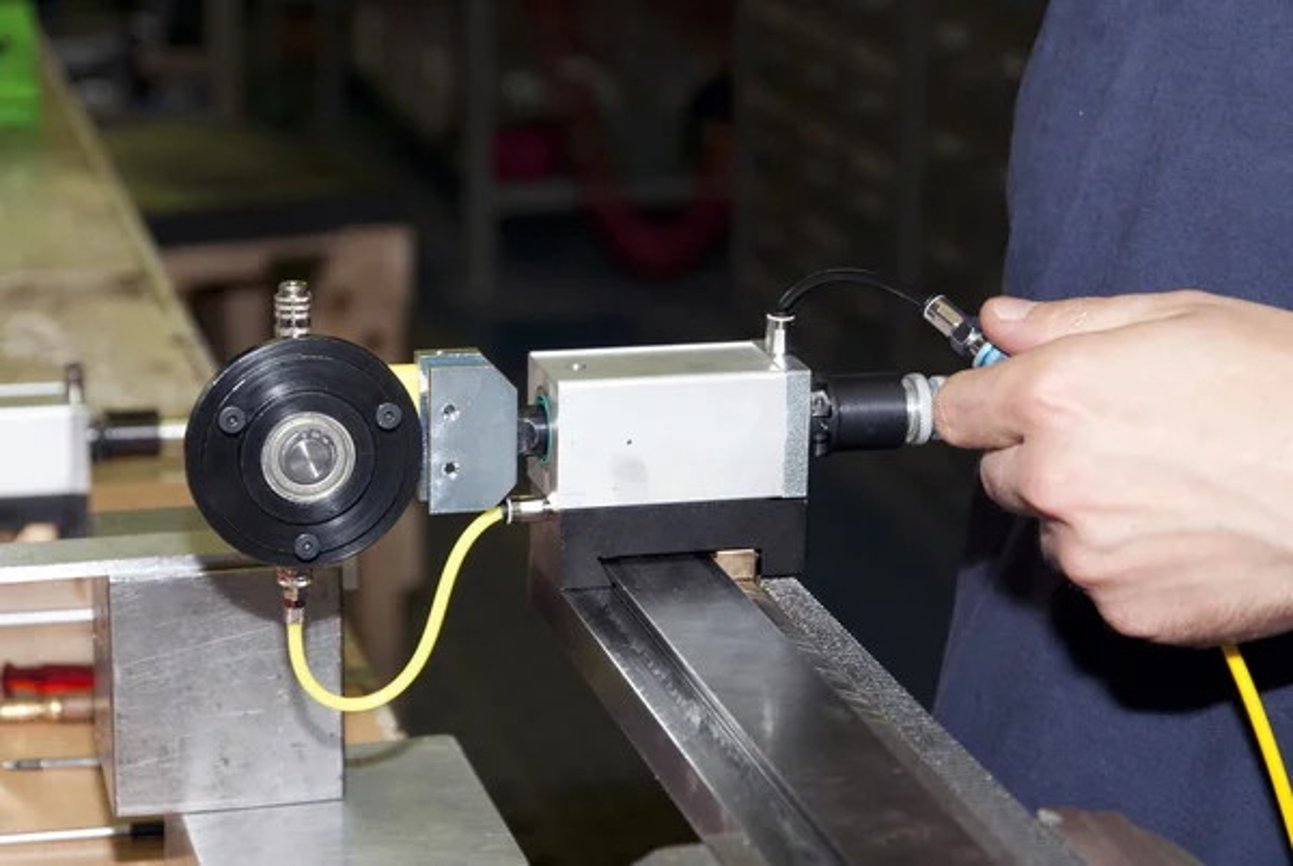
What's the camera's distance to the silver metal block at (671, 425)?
928 millimeters
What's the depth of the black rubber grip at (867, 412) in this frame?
950 millimeters
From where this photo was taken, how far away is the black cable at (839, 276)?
1004 millimeters
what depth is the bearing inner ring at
911 millimeters
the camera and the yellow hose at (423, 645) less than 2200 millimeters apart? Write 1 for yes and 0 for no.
1
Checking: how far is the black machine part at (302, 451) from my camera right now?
911 millimeters
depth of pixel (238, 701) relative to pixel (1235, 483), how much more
134 millimeters
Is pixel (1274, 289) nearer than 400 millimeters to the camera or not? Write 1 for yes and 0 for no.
0
